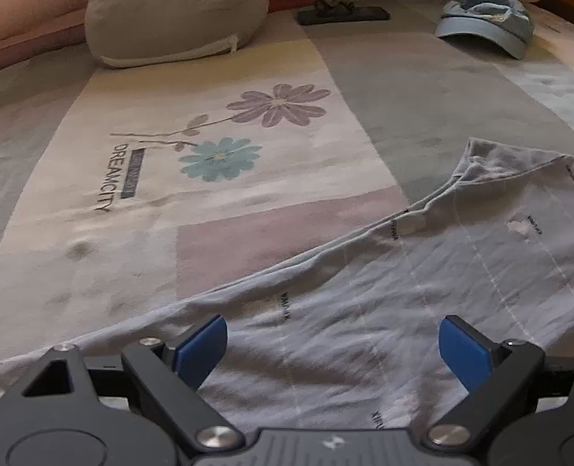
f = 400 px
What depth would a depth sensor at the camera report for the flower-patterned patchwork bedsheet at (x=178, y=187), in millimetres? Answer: About 321 mm from the camera.
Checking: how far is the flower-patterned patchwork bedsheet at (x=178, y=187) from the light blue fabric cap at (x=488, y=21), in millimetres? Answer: 549 mm or so.
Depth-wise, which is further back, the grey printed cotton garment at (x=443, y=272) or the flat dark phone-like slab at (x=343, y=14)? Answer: The flat dark phone-like slab sits farther back.
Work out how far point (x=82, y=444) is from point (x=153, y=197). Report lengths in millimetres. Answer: Close to 275 mm.
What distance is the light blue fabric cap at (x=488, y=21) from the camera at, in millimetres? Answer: 514 mm, roughly.
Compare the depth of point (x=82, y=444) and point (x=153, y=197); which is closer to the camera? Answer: Closer: point (x=82, y=444)
